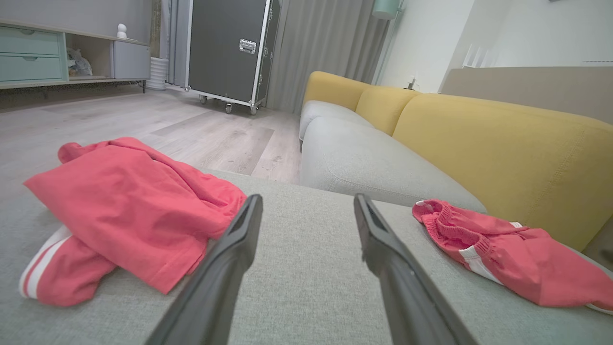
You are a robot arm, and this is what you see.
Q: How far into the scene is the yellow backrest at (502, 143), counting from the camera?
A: 78.5 cm
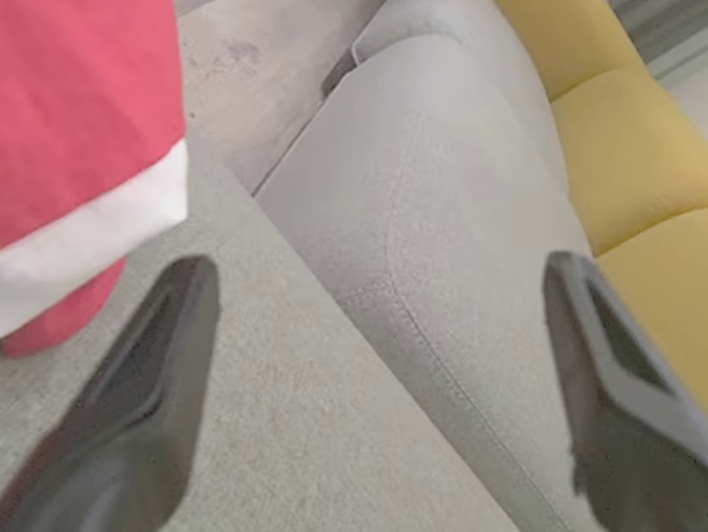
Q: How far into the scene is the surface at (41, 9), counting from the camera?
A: 20.0 cm
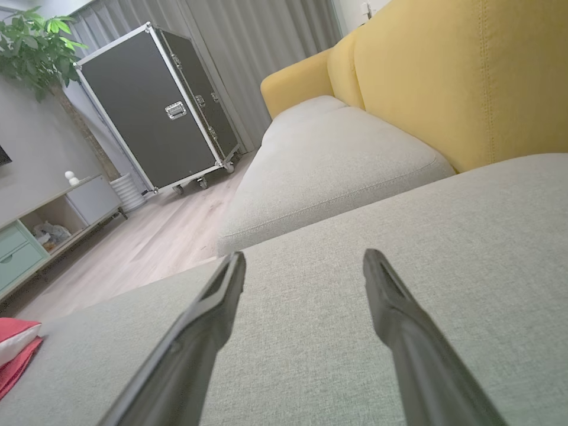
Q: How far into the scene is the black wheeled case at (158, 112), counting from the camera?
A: 251.7 cm
